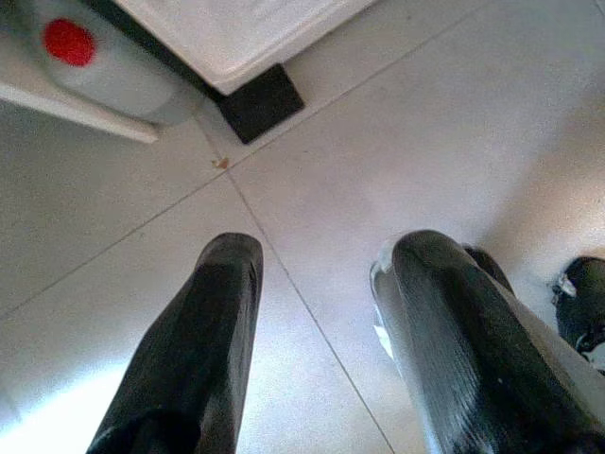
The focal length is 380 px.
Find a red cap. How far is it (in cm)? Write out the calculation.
Pixel: (71, 42)
Opposite edges: (59, 60), (79, 24)
Size in pixels = sqrt((79 - 59)^2 + (60 - 24)^2) = 41 px
Actual size: about 4.1 cm
Distance from the camera = focal length * actual size / size in pixels = 380 * 4.1 / 41 = 38.0 cm
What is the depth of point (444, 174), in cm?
56.3
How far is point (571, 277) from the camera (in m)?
0.540
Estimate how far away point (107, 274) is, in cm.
64.2
